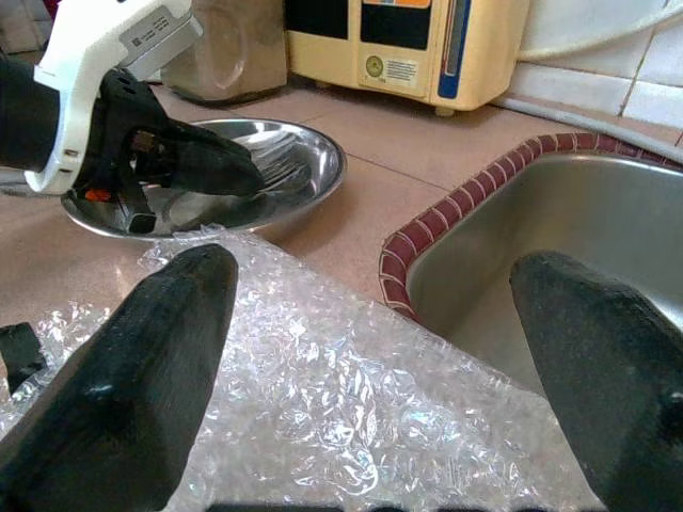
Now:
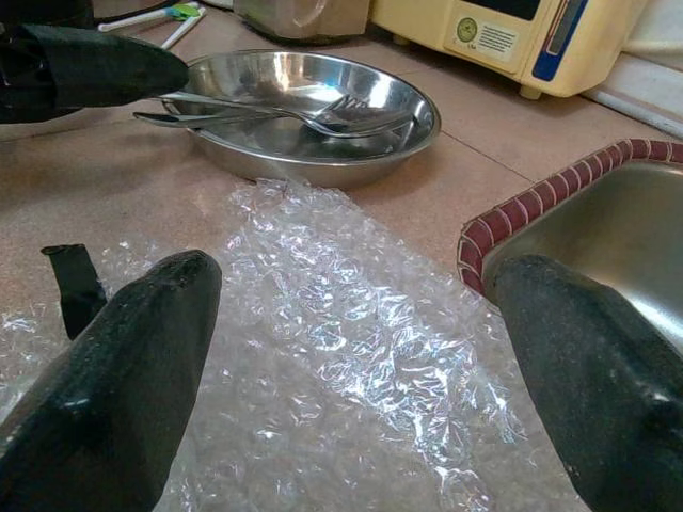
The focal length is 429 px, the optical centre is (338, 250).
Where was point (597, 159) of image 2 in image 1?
[508, 159]
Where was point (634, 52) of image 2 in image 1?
[529, 60]
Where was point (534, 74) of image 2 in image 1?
[439, 94]
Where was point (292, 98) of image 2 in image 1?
hidden
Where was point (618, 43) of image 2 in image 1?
[508, 55]
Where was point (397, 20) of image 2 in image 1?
[314, 67]
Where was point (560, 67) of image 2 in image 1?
[460, 85]
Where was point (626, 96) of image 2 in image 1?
[533, 98]
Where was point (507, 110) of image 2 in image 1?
[424, 130]
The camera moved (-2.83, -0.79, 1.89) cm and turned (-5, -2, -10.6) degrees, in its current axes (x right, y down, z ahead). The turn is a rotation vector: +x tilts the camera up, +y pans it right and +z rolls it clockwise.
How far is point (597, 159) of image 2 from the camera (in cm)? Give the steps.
Same point in image 1: (508, 159)
Lens distortion: small
Without the rotation = (508, 159) rotated by (5, 2, 10.6) degrees = (547, 153)
Disparity in x = 547 − 597 = -50 px
Pixels from centre = 547 − 338 = 209 px
Depth = (focal length × move right − pixels from centre × move ahead) / disparity = (429 × (-2.83) − 209 × 1.89) / (-50) = (-1214.07 − 395.01) / (-50) = -1609.08 / (-50) = 32.2 cm
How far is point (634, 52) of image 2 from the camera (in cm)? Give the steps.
Same point in image 1: (529, 60)
Lens distortion: small
Without the rotation = (529, 60) rotated by (5, 2, 10.6) degrees = (593, 52)
Disparity in x = 593 − 634 = -41 px
Pixels from centre = 593 − 338 = 255 px
Depth = (focal length × move right − pixels from centre × move ahead) / disparity = (429 × (-2.83) − 255 × 1.89) / (-41) = (-1214.07 − 481.95) / (-41) = -1696.02 / (-41) = 41.4 cm
